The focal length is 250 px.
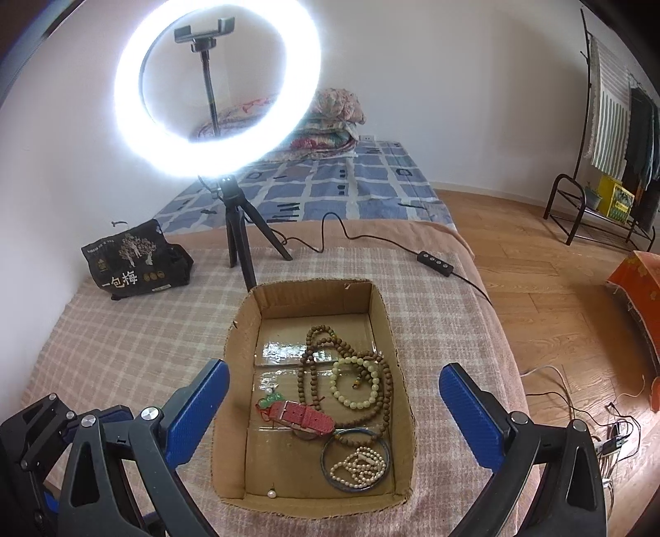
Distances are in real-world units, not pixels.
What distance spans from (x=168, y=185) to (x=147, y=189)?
0.135 meters

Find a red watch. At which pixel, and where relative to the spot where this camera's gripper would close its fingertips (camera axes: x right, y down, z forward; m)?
[305,415], offset (-0.024, 0.076, 0.073)

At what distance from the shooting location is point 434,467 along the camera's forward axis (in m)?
0.204

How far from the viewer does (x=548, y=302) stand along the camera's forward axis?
76.3cm

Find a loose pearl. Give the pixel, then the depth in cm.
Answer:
[271,494], 18.6 cm

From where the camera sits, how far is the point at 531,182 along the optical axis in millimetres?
1325

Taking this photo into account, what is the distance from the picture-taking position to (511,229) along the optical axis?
3.832 ft

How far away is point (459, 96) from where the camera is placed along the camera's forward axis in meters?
1.065

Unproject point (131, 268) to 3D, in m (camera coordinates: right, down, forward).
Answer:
(-0.397, -0.036, 0.388)

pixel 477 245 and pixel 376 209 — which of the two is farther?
pixel 477 245

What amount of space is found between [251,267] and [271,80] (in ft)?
4.559

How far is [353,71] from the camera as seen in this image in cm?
106.4

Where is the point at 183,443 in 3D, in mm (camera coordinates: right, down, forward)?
(-50, 53, 63)

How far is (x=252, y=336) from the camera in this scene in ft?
1.054

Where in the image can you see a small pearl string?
(361,465)

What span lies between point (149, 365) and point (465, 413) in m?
0.412

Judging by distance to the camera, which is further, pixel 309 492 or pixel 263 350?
pixel 263 350

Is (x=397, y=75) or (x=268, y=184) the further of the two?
(x=397, y=75)

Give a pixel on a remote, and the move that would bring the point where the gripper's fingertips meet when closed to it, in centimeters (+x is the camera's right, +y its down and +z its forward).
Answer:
(433, 260), offset (18.2, -8.5, 30.2)

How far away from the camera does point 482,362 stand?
0.286 metres

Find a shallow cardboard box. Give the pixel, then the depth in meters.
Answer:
[235, 434], 0.217 meters

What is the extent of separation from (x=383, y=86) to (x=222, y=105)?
3.088 feet

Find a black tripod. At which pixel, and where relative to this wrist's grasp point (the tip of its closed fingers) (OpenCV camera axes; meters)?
(241, 239), offset (-0.133, -0.106, 0.223)
